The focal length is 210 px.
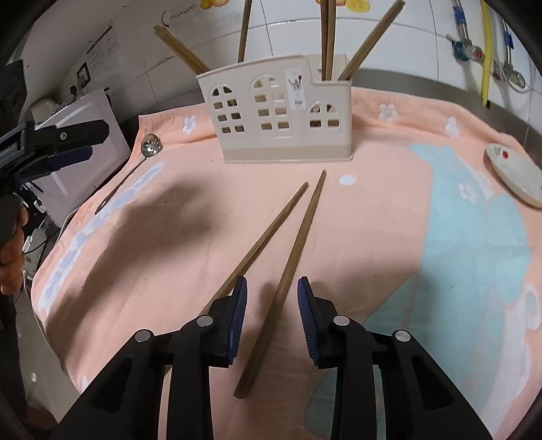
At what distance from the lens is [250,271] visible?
0.161 m

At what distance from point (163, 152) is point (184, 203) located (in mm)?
277

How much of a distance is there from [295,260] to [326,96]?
18.3cm

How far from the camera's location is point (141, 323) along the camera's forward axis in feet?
0.460

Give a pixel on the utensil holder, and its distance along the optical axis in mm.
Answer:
(278, 112), 221 mm

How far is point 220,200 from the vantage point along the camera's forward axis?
0.772ft

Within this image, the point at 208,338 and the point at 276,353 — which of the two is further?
the point at 276,353

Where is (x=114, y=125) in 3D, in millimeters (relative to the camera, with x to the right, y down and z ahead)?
(-414, -280, 386)

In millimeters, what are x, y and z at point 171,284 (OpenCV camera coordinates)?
(-86, 48, 164)

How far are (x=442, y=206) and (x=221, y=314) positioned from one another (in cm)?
23.3

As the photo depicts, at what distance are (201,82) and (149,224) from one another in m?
0.196

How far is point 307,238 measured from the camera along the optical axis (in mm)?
174

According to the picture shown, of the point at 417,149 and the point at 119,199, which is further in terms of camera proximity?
the point at 119,199

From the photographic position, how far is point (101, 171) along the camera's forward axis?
38.5cm

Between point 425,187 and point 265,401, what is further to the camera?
point 425,187

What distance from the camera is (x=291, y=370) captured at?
0.346 feet

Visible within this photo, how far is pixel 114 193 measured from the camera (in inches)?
13.57

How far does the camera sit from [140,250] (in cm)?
20.2

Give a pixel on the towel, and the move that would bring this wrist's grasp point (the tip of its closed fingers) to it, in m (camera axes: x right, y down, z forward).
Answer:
[390,237], offset (0.102, -0.030, 0.029)
